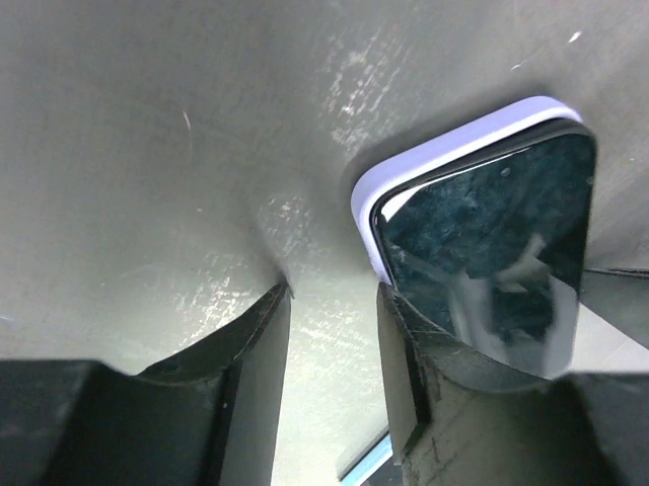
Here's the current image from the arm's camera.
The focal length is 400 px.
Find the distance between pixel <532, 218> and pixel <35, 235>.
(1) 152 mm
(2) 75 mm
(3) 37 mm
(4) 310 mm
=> (1) 152 mm
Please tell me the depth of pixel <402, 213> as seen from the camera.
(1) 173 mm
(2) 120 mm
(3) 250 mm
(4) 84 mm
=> (2) 120 mm
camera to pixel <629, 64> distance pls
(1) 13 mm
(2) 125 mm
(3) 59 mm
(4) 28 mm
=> (2) 125 mm
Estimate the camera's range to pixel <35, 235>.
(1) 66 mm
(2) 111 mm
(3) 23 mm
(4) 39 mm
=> (2) 111 mm
